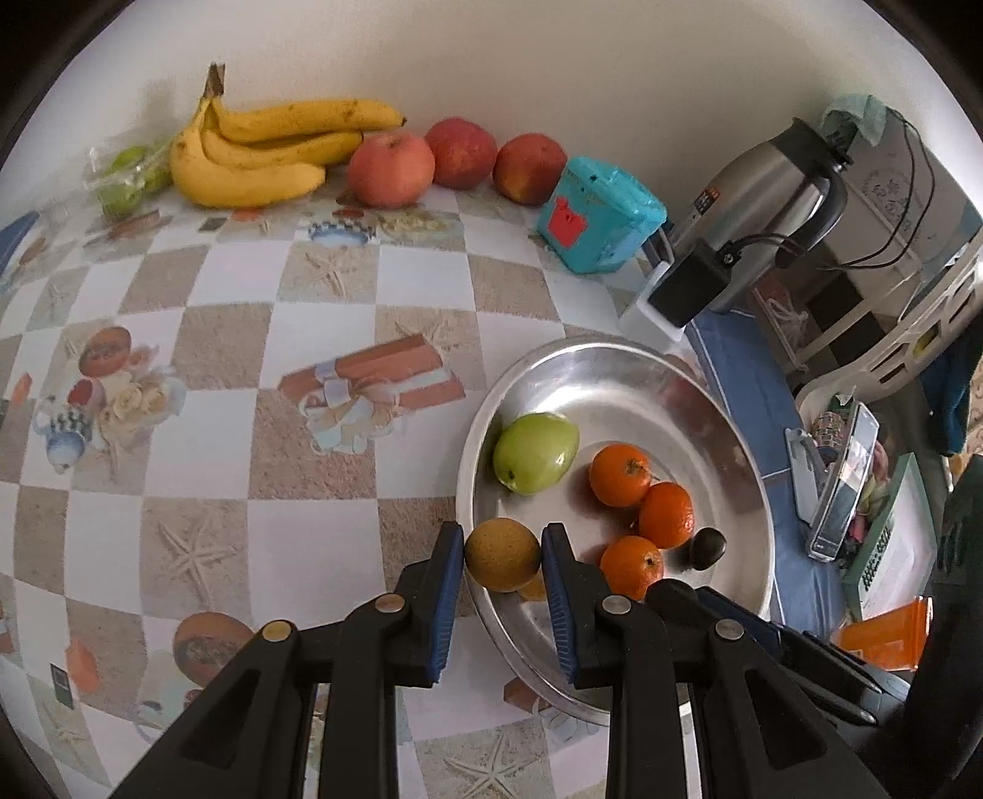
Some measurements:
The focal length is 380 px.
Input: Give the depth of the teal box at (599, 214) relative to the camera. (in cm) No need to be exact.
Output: 26 centimetres
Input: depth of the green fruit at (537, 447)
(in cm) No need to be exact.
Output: 18 centimetres
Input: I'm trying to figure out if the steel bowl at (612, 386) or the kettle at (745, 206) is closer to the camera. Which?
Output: the steel bowl
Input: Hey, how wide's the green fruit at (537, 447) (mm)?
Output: 37 millimetres
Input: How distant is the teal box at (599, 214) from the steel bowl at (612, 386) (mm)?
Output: 141 millimetres
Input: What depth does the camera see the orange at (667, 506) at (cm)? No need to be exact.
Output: 20 centimetres
